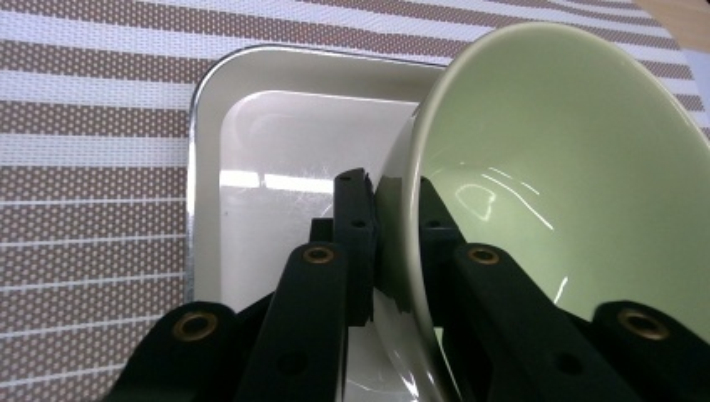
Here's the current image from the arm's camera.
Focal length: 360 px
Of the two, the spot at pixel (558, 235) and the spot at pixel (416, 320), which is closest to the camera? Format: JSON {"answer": "spot at pixel (416, 320)"}
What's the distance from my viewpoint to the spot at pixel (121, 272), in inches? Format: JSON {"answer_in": 4.4}
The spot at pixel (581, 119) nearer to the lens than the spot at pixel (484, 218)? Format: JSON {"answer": true}
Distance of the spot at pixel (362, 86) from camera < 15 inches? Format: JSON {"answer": true}
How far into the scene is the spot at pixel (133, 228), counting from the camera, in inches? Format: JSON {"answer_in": 4.6}
